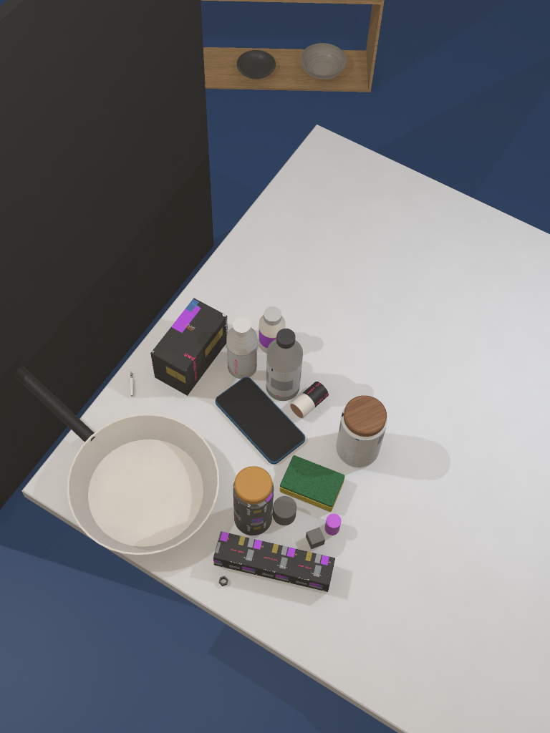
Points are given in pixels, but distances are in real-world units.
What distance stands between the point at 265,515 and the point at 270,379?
249 millimetres

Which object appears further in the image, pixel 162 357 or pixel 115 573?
pixel 115 573

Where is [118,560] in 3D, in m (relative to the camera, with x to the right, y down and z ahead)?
(-0.350, 0.433, 2.158)

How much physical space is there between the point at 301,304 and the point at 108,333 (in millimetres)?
676

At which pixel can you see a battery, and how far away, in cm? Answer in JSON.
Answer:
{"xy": [309, 399], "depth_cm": 162.1}

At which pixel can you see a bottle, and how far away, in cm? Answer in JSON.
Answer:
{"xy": [283, 366], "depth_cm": 155.2}

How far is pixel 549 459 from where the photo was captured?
1.612 metres

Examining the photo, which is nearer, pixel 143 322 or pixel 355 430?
pixel 355 430

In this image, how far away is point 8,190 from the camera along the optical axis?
1631 mm

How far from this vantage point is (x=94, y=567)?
7.050 ft

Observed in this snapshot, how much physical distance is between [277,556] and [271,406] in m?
0.275

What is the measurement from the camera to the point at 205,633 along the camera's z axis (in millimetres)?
2083

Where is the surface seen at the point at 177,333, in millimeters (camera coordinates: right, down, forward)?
(-164, -56, 1616)

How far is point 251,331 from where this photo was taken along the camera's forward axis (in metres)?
1.588

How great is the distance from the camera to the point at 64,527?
7.195 feet

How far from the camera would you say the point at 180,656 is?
2057mm

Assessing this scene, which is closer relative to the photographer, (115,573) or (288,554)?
(288,554)

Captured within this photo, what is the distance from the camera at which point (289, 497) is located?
5.030ft

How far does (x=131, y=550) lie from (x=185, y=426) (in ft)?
0.720
